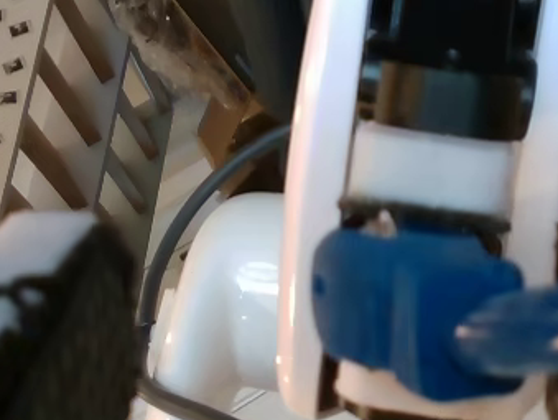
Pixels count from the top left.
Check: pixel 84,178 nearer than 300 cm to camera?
no
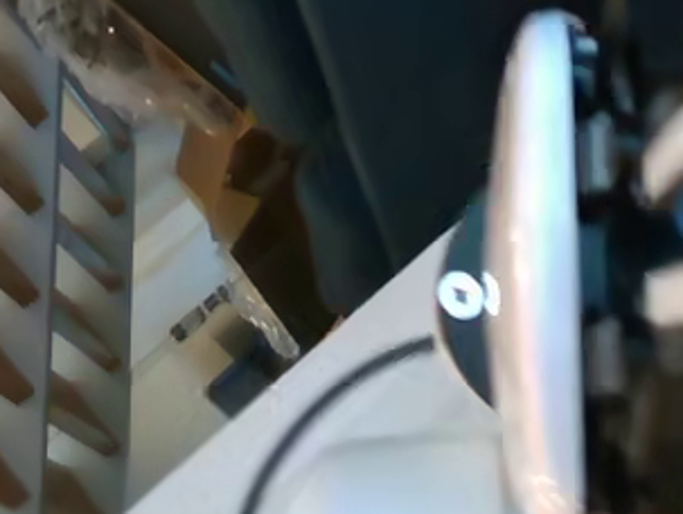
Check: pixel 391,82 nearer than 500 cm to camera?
yes
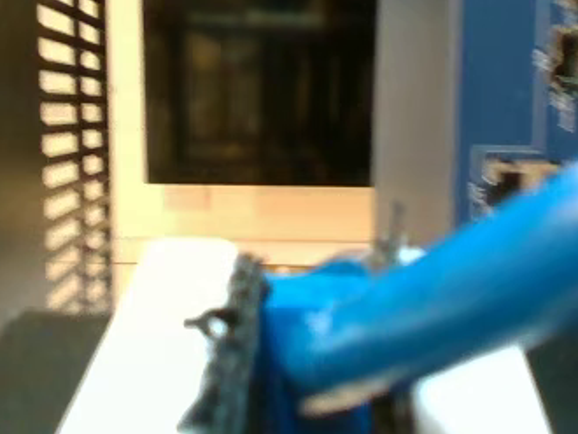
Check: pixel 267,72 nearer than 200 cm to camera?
no
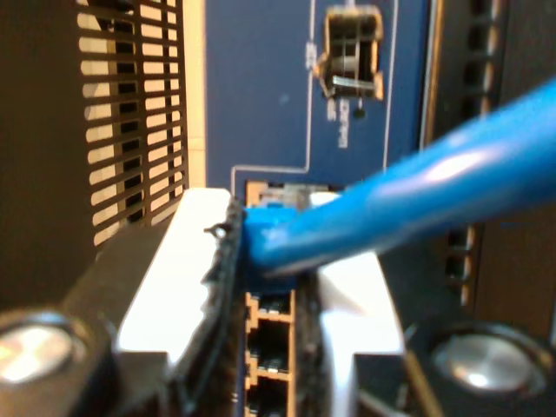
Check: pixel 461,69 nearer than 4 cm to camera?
no
